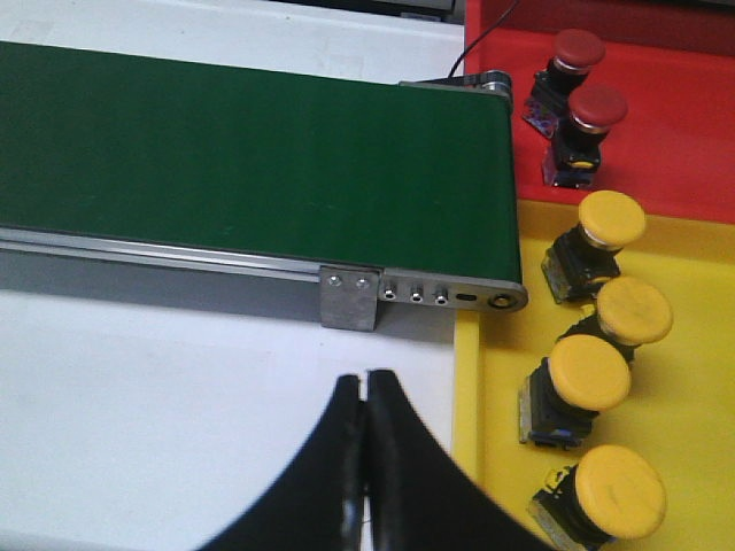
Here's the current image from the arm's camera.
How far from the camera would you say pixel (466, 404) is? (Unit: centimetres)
The depth is 30.7cm.
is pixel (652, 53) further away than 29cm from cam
Yes.
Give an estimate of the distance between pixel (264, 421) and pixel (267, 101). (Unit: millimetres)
Around 201mm.
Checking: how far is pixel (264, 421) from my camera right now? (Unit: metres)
Estimated at 0.326m.
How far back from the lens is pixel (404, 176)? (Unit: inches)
Depth: 13.5in.
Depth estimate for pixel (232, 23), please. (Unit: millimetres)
It's 529mm away.
